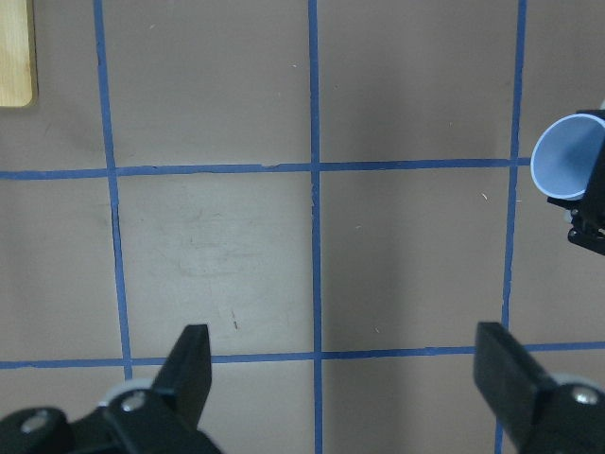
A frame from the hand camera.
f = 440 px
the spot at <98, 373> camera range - 21.6 inches
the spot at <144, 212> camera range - 20.5 inches
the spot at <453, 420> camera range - 22.7 inches
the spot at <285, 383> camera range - 22.1 inches
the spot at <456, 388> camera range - 22.4 inches
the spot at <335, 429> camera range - 22.5 inches
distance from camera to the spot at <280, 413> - 22.3 inches
